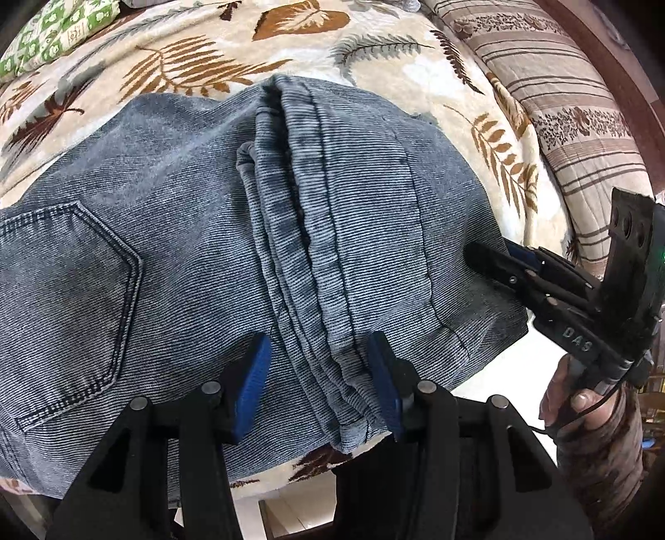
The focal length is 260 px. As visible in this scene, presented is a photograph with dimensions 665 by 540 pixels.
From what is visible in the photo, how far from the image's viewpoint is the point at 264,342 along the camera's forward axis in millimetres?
104

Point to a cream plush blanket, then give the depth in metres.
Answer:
(374, 71), 0.204 metres

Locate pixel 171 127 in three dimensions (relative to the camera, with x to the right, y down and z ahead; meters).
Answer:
(-0.086, -0.083, 0.111)

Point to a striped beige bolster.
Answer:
[561, 104]

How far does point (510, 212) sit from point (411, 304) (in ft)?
0.591

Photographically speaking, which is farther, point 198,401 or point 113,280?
point 113,280

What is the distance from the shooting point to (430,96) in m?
0.216

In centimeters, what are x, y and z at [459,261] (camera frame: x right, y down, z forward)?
(8.6, -0.7, 14.1)

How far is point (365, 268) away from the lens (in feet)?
0.387

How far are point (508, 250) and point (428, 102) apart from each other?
0.581 ft

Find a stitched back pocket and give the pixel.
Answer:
(71, 308)

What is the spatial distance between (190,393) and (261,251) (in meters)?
0.070

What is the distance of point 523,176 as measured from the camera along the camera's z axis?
0.225 m

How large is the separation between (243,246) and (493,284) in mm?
155

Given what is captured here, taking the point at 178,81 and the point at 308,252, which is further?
the point at 178,81

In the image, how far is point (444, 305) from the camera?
0.133m

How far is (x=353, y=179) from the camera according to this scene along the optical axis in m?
0.113

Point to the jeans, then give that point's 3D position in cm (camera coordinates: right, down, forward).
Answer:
(200, 233), at (-5.7, -1.9, 11.2)

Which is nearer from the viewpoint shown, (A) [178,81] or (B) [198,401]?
(B) [198,401]

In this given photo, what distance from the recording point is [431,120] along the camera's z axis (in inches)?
7.93

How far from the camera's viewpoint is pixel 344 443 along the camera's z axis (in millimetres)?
105
